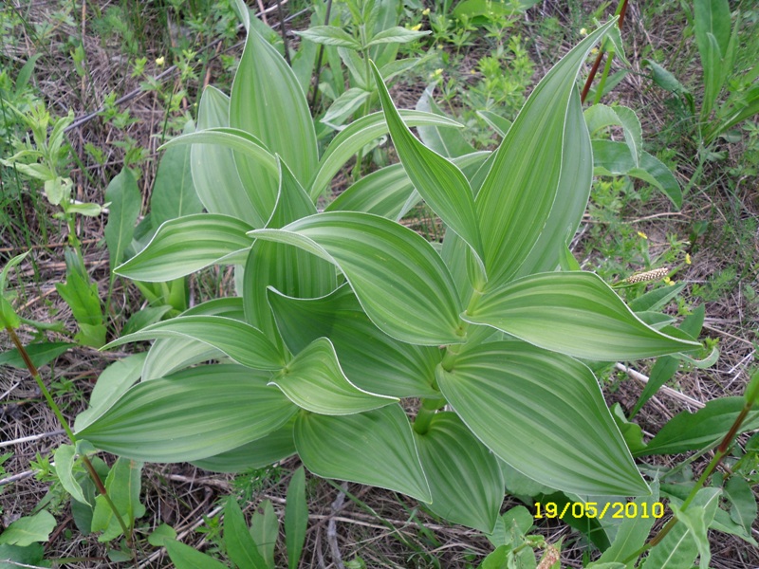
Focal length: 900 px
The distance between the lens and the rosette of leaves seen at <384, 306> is 0.595 m.
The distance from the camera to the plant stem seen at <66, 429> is 0.645 m.
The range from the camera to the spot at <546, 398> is 0.609 m.
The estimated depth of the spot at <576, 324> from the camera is 0.566 m.
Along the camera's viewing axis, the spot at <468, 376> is 0.643 m out.
